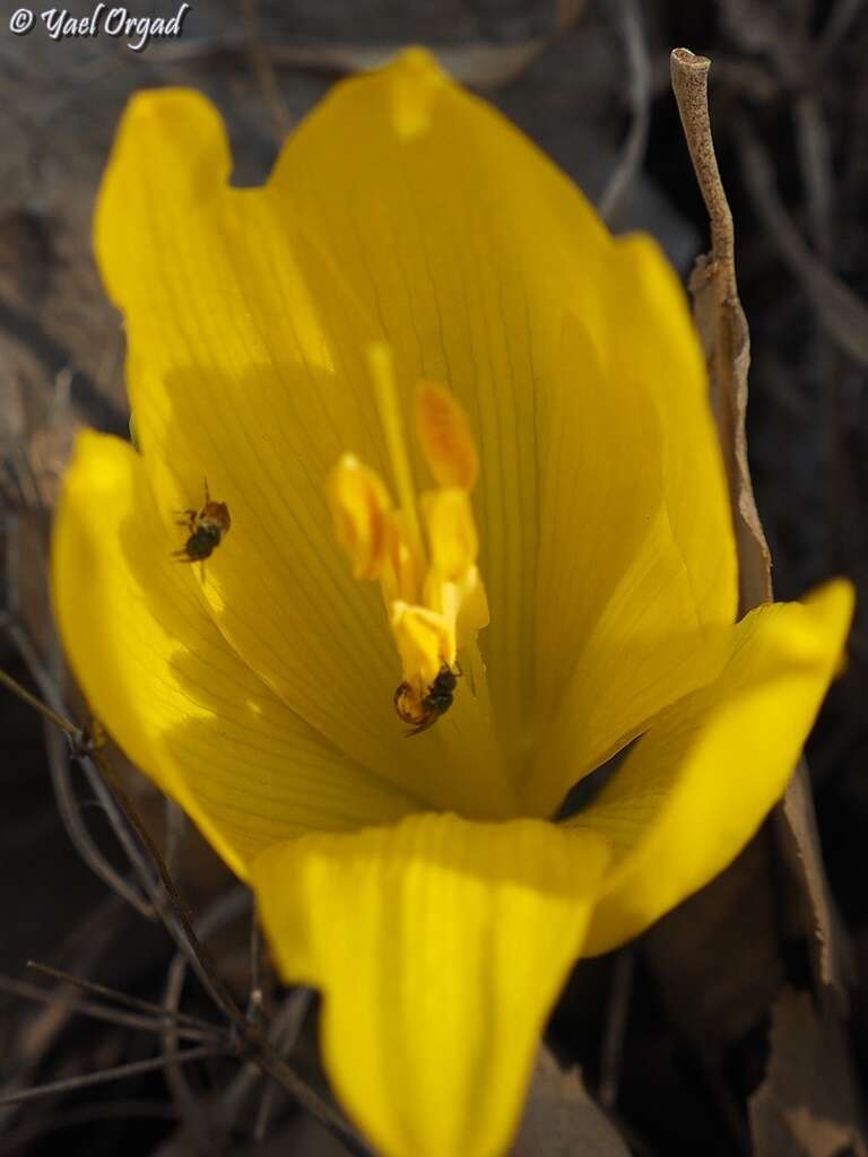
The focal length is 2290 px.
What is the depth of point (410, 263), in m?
0.145
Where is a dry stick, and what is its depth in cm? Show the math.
Location: (732, 437)
Edge pixels: (705, 62), (823, 979)
Size in the image = √((823 - 705)² + (979 - 62)²) = 925 px
Physical size ≈ 6.0 cm
Depth = focal length · physical size / size in the image = 2290 · 6.0 / 925 = 14.9 cm
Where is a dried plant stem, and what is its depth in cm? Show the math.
Location: (706, 159)
Edge pixels: (683, 49), (734, 298)
Size in the image = √((734 - 683)² + (298 - 49)²) = 254 px
Physical size ≈ 1.6 cm
Depth = focal length · physical size / size in the image = 2290 · 1.6 / 254 = 14.4 cm
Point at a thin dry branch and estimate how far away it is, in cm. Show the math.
Location: (721, 322)
Edge pixels: (684, 49), (754, 605)
Size in the image = √((754 - 684)² + (605 - 49)²) = 560 px
Physical size ≈ 3.6 cm
Depth = focal length · physical size / size in the image = 2290 · 3.6 / 560 = 14.7 cm
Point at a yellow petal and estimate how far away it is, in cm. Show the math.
Location: (270, 393)
Edge pixels: (200, 98), (374, 770)
Size in the image = √((374 - 200)² + (770 - 98)²) = 694 px
Physical size ≈ 4.4 cm
Depth = focal length · physical size / size in the image = 2290 · 4.4 / 694 = 14.5 cm
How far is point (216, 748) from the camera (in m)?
0.142
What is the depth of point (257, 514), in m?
0.150
